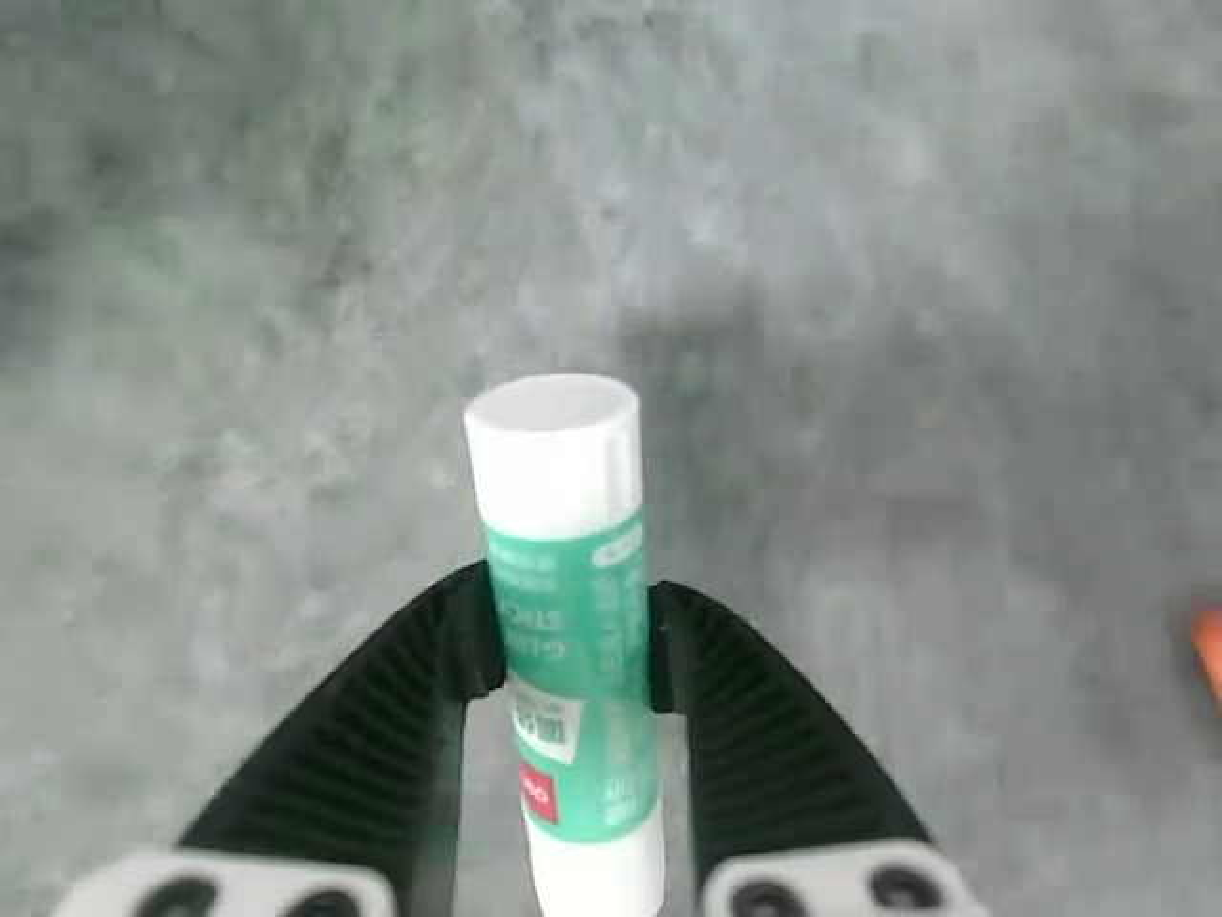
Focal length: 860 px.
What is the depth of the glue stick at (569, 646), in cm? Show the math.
Physical span ≈ 2.0 cm
Endpoints: (505, 650), (648, 643)
Span in pixels = √((648 − 505)² + (650 − 643)²) = 143 px
Depth = focal length × physical span ÷ span in pixels = 860 × 2.0 ÷ 143 = 12.0 cm
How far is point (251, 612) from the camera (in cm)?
15.2
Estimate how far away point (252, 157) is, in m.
0.116
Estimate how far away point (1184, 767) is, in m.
0.161
